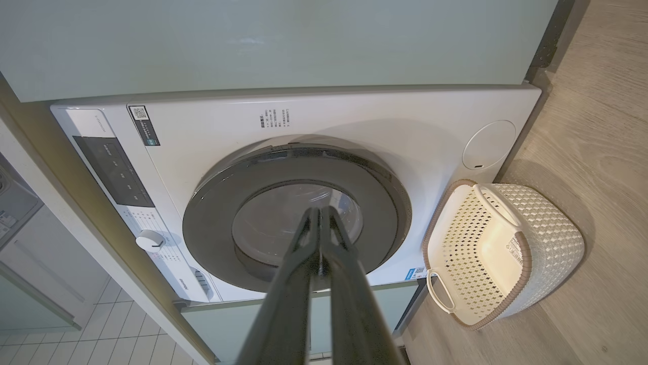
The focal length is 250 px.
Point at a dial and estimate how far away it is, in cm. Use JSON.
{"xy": [149, 240], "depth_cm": 48.2}
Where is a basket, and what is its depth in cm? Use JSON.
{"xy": [504, 246], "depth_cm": 54.3}
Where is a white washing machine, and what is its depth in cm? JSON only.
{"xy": [214, 162], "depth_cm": 39.9}
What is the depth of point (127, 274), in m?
0.515
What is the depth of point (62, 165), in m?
0.371
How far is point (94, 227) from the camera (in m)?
0.439
